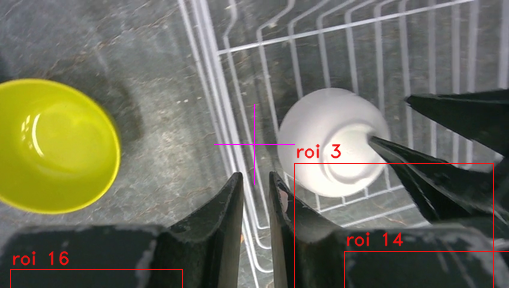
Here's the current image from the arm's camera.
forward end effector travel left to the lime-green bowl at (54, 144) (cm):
7.8
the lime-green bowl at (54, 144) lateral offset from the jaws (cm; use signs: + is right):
-19.4
